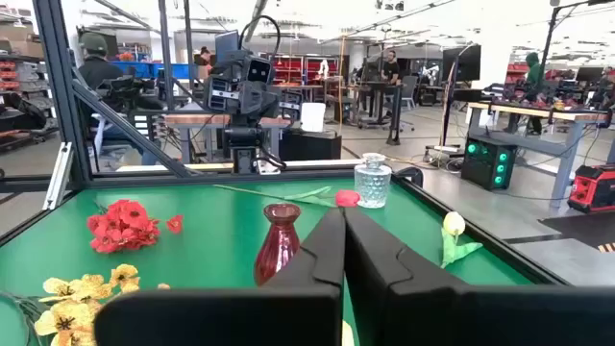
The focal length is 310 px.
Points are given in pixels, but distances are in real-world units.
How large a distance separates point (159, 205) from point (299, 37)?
15.615 feet

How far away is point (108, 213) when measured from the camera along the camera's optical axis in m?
0.46

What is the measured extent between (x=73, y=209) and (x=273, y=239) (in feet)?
1.53

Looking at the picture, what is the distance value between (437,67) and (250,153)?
5.12 metres

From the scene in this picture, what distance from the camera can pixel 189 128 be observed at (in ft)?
6.79

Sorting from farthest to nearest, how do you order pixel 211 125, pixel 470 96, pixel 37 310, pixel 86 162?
pixel 470 96, pixel 211 125, pixel 86 162, pixel 37 310

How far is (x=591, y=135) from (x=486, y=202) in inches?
49.43

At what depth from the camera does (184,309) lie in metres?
0.03

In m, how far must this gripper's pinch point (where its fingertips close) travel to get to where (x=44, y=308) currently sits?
0.37

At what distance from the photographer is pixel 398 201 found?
65.8 cm

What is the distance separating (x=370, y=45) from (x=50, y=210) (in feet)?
16.67

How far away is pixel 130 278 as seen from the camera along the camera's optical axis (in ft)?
1.01

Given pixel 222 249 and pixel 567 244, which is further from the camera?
pixel 567 244

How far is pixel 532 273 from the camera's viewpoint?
40.5cm

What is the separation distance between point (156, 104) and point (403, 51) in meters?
4.16

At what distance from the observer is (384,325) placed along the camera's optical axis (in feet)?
0.21

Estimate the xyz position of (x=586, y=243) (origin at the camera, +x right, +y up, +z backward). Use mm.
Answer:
(2051, -531, -2260)

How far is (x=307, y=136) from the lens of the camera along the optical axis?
2.84 m

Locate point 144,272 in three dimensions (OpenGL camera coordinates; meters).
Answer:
(-0.210, -0.132, -0.403)

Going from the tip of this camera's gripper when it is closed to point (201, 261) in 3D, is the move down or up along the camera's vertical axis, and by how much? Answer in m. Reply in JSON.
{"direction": "down", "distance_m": 0.106}

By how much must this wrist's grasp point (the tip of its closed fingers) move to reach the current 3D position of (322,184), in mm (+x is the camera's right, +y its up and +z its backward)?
(29, -13, -649)

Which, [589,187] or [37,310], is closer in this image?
[37,310]

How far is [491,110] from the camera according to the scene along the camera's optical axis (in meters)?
3.42

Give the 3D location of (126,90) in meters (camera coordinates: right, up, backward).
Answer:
(-1.190, 0.531, -2.052)

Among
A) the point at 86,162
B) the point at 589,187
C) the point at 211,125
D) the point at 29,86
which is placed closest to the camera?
the point at 86,162

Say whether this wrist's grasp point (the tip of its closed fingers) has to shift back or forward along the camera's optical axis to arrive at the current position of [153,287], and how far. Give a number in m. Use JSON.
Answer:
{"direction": "forward", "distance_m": 0.265}

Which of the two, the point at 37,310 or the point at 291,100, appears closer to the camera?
the point at 37,310
